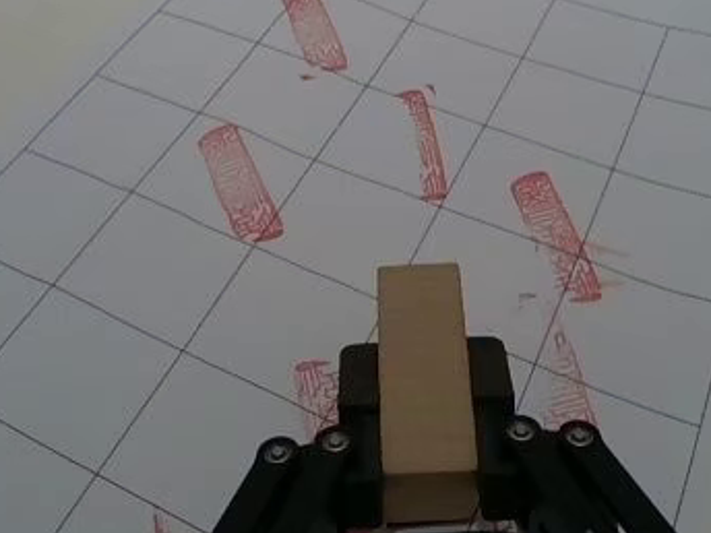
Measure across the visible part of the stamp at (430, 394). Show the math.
True size ~ 1.8 cm
Edges: (376, 397), (473, 393)
Size in the image = sqrt((473 - 376)**2 + (397 - 393)**2) = 97 px
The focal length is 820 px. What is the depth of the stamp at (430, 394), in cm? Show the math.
Distance = focal length * true size / size in the image = 820 * 1.8 / 97 = 15.2 cm
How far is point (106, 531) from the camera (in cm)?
17.3
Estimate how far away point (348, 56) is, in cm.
24.4
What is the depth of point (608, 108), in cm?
22.7
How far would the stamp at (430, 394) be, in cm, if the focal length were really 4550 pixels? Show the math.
Distance = focal length * true size / size in the image = 4550 * 1.8 / 97 = 84.4 cm
